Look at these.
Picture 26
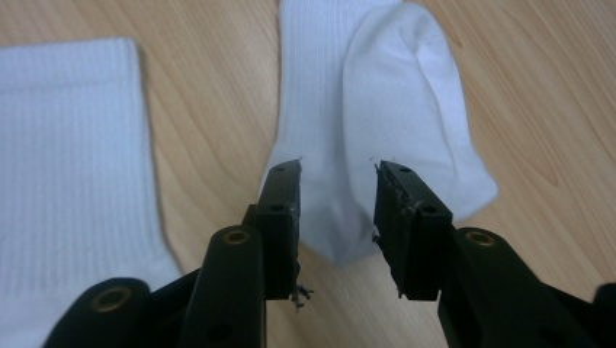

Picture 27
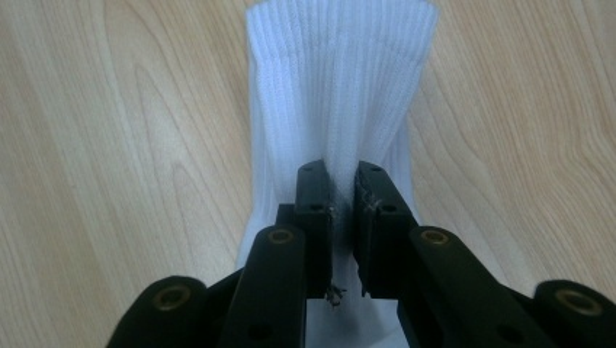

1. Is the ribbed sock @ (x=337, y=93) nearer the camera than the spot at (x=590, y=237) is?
yes
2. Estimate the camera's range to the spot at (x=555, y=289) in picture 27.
57 millimeters
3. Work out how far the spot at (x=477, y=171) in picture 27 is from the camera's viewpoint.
147 millimeters
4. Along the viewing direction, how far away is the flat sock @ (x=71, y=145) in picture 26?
129 millimeters
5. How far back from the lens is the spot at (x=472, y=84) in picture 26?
185 millimeters
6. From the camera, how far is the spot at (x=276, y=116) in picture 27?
114 millimeters
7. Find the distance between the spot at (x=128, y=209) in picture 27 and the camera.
139 millimeters
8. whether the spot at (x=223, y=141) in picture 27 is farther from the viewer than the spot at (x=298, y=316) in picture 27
yes
